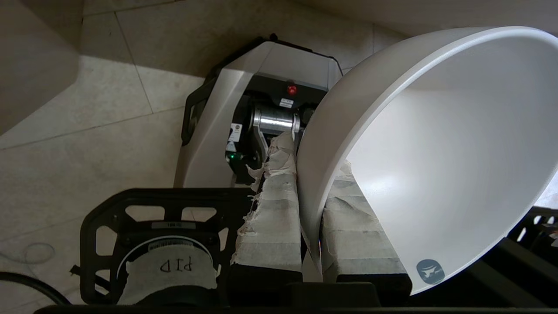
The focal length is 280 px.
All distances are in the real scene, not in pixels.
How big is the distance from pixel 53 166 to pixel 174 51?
1.961 ft

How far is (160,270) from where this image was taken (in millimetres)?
213

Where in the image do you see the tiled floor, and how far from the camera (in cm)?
(87, 143), 100.1 cm

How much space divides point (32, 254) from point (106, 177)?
0.47 m

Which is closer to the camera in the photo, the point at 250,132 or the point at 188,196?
the point at 188,196

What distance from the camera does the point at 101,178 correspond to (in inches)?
42.35

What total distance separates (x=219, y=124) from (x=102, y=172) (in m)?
0.56

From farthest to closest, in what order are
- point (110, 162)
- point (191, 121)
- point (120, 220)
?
point (110, 162), point (191, 121), point (120, 220)

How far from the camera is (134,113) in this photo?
3.278 ft

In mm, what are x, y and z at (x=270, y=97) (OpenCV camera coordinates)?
(-24, -195, 864)

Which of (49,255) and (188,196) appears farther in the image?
(49,255)

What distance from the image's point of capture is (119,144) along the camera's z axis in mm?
1035

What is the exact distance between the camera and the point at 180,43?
938 millimetres

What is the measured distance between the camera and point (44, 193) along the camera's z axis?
104.0cm

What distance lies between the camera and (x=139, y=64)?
92.9cm

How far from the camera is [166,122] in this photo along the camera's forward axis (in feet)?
3.43

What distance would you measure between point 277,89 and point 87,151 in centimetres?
72.6

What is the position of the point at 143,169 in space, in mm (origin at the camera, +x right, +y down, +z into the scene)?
(-527, 31, 1105)
